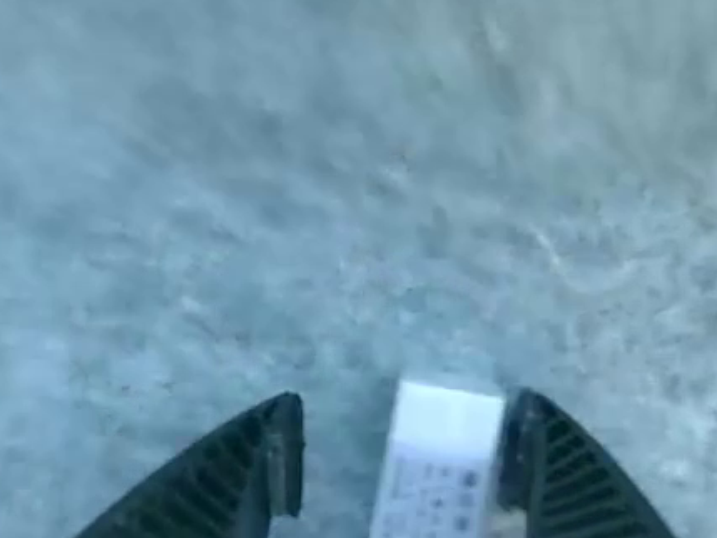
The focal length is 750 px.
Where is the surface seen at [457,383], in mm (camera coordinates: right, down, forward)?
(17, 19, 128)

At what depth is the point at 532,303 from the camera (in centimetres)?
12.6

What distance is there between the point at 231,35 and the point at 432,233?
0.164 feet

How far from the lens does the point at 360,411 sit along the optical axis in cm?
13.0

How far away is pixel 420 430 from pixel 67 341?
6.6cm

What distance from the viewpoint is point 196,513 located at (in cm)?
9.8

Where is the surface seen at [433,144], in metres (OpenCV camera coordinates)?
(0.013, -0.021, 0.129)

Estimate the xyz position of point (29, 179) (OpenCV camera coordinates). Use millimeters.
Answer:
(-61, -16, 139)

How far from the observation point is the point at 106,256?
5.39 inches

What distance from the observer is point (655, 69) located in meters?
0.124

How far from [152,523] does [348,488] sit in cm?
4.3

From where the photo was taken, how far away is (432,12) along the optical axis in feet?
0.425

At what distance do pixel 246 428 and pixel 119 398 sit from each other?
0.104 ft

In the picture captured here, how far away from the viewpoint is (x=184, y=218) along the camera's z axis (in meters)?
0.135

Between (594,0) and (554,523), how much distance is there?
0.275 ft

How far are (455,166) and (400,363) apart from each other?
0.035 metres

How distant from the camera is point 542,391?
0.413 ft

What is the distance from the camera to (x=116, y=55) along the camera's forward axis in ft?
0.450
